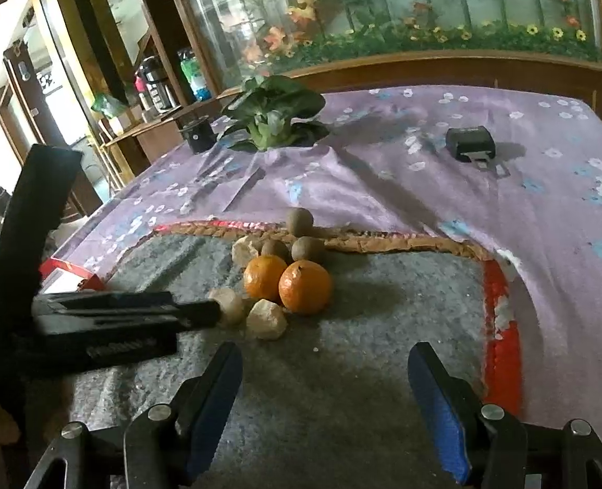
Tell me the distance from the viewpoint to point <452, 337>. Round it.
6 inches
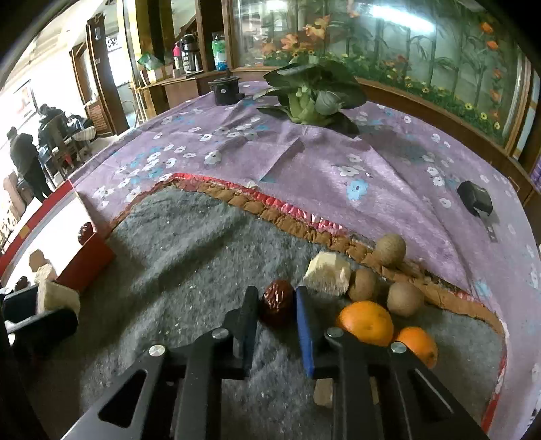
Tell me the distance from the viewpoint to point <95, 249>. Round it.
5 inches
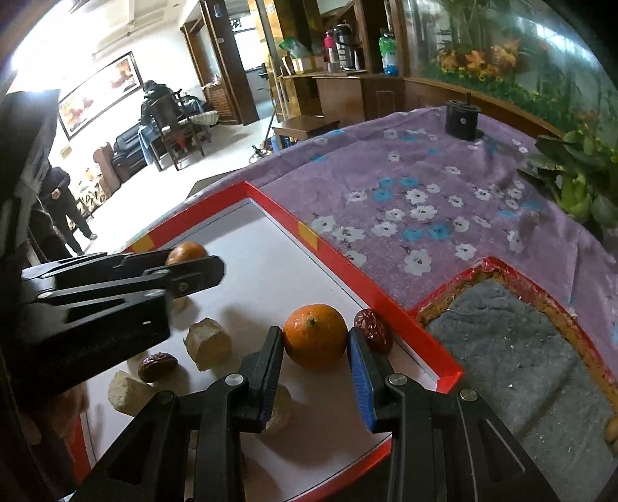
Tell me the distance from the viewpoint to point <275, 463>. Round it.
4 inches
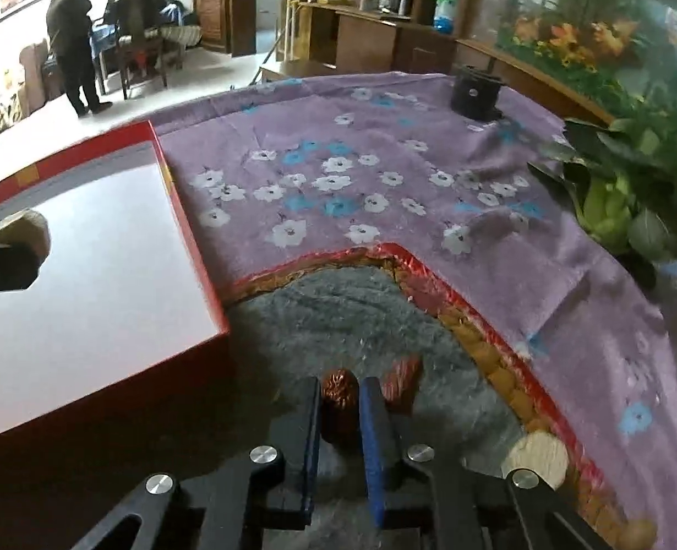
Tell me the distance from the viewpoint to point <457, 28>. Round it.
41 inches
